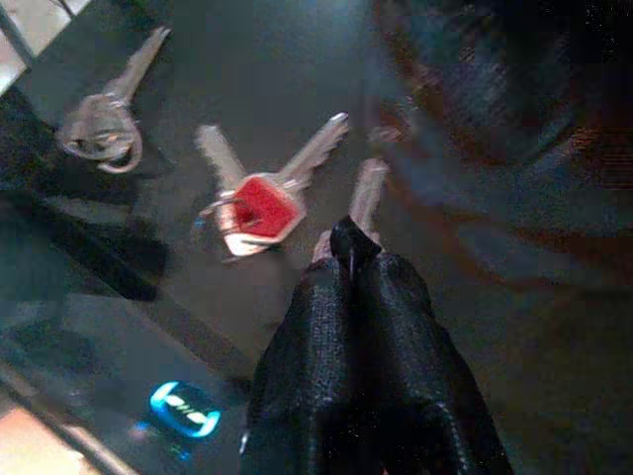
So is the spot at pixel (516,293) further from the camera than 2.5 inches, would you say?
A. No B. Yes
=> B. Yes
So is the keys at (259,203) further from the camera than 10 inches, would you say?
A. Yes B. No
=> B. No
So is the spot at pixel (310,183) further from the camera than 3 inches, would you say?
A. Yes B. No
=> A. Yes
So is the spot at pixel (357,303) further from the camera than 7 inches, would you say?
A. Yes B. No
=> B. No
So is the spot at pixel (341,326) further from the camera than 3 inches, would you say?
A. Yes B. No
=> B. No
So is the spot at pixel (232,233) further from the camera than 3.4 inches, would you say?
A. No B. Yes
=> B. Yes
